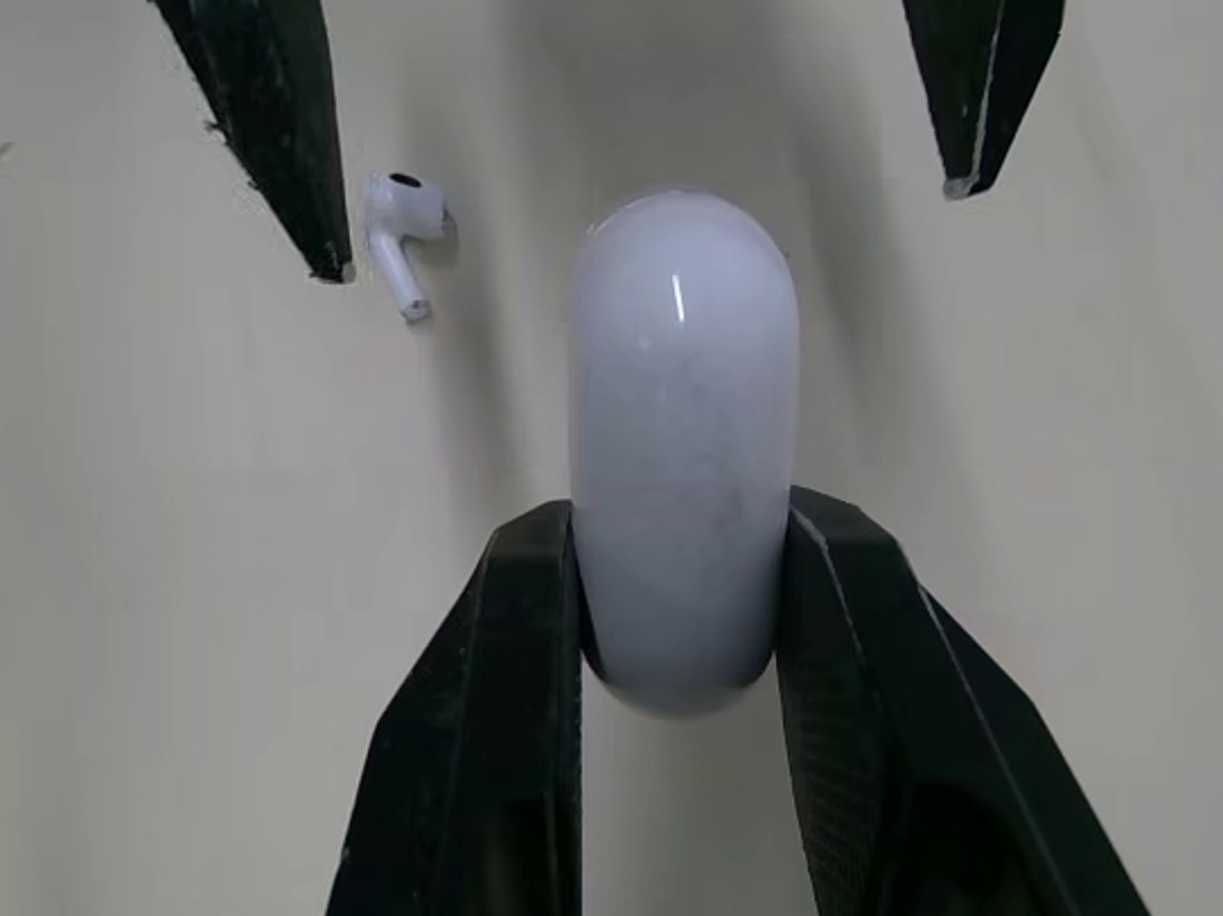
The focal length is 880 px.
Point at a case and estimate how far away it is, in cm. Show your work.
Pixel: (682, 409)
Opposite edges: (684, 190), (684, 716)
Apparent size = 716 - 190 = 526 px
Physical size ~ 4.9 cm
Distance from the camera = focal length * physical size / apparent size = 880 * 4.9 / 526 = 8.2 cm
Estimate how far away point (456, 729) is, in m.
0.064
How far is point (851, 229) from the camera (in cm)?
19.4
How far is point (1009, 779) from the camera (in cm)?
6.1
